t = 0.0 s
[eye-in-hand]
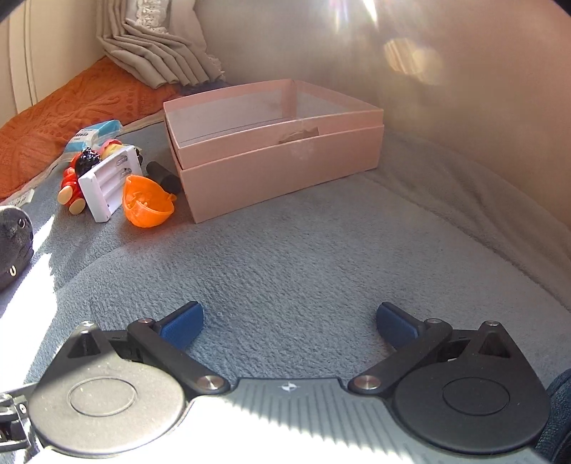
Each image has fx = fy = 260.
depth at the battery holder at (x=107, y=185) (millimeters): 208
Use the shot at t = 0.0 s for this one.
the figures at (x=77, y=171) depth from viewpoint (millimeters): 200
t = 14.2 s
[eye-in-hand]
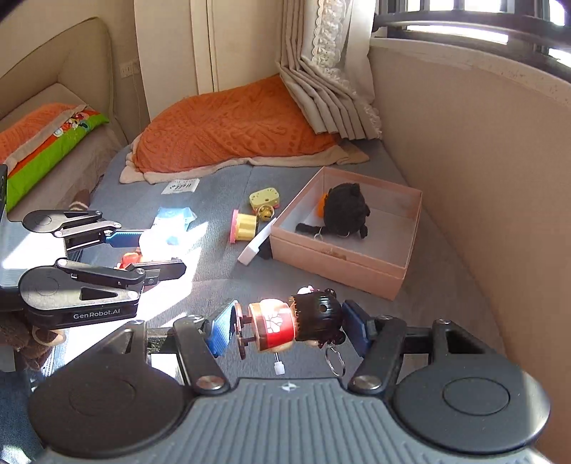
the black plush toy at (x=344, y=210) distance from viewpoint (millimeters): 421
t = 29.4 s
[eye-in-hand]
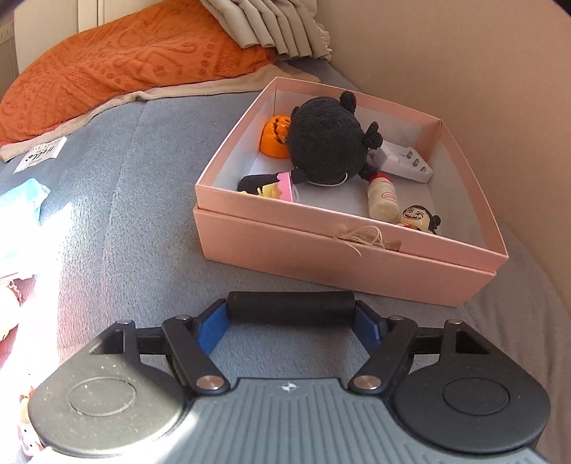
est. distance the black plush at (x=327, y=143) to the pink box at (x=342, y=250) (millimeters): 102
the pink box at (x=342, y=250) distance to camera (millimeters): 144
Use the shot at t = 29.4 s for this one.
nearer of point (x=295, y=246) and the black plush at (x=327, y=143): point (x=295, y=246)
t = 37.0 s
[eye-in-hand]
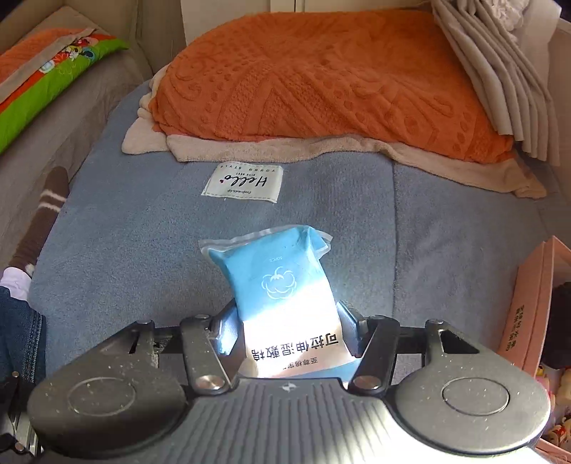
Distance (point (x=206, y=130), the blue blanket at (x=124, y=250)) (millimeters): 199
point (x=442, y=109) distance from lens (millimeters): 287
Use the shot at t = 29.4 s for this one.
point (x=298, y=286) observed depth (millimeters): 175
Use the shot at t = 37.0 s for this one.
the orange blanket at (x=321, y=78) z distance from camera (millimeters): 309
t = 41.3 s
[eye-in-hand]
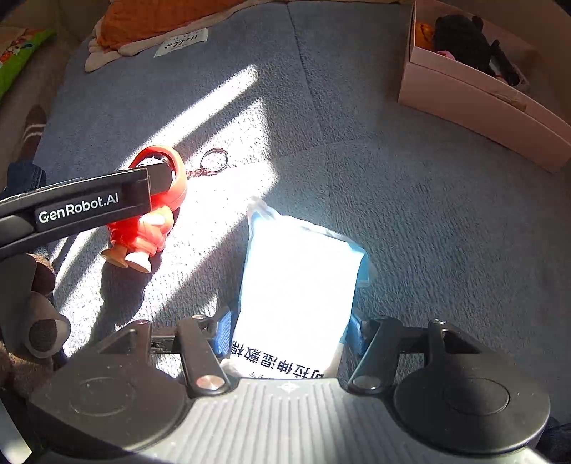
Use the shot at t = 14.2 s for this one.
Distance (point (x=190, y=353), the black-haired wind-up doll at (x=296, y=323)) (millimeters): 63
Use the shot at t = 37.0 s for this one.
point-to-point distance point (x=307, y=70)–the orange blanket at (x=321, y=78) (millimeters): 28
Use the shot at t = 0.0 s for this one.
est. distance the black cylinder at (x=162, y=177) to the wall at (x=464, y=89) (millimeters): 360
